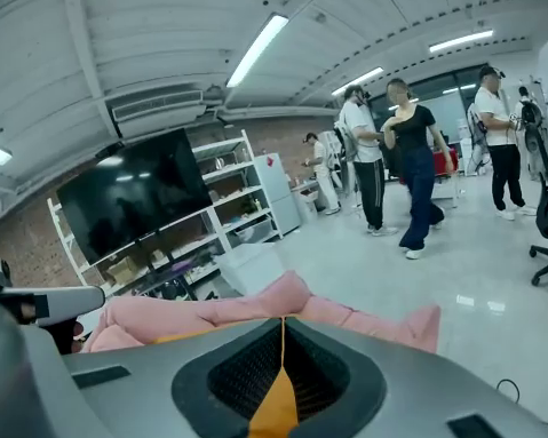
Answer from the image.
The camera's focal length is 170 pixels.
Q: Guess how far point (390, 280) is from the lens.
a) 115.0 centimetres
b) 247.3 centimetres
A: a
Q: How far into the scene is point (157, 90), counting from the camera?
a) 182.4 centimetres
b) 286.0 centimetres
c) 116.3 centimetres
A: a
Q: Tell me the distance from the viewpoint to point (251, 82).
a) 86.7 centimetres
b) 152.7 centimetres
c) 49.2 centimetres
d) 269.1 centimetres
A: d
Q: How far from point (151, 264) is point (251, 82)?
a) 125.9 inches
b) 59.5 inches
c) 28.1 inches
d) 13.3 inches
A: a
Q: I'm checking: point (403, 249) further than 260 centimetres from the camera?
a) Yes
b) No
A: b
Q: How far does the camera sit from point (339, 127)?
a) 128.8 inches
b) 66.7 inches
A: b
